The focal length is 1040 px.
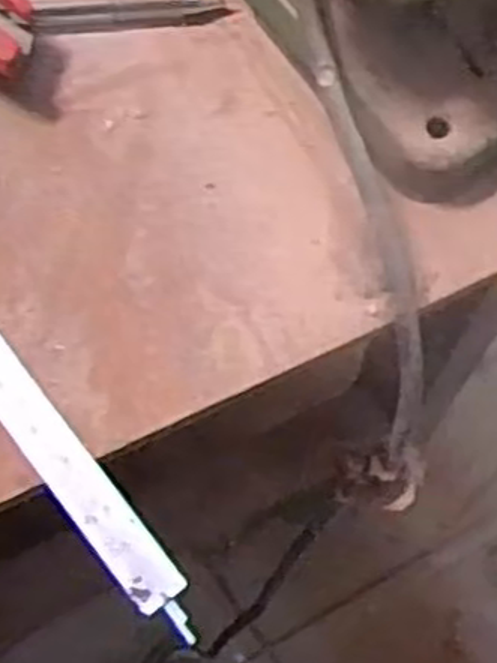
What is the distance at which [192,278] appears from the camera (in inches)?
14.34

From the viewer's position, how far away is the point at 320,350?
0.360m

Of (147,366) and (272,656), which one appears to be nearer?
(147,366)

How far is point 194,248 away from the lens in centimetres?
37.0

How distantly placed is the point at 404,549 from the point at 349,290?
2.388 ft

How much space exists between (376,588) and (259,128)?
0.736 meters

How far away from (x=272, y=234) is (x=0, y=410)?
0.113 m

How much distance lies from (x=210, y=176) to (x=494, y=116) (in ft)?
0.333

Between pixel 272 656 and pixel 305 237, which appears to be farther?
pixel 272 656

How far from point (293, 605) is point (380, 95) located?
2.381 feet

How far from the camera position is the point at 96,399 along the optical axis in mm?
346

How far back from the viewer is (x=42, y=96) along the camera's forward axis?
0.382 m

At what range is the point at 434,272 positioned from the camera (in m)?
0.369

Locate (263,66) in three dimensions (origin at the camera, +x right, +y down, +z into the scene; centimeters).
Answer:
(0.5, -10.0, 39.4)

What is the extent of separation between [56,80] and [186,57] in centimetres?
5.0

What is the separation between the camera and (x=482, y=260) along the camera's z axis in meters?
0.376

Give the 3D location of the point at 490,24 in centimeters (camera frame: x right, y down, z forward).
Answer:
(8.3, -10.6, 36.6)

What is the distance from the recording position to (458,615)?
101.6 cm

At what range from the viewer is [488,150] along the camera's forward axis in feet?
1.209

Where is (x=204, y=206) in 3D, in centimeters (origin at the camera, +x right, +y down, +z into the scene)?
(-1.6, -4.5, 37.7)
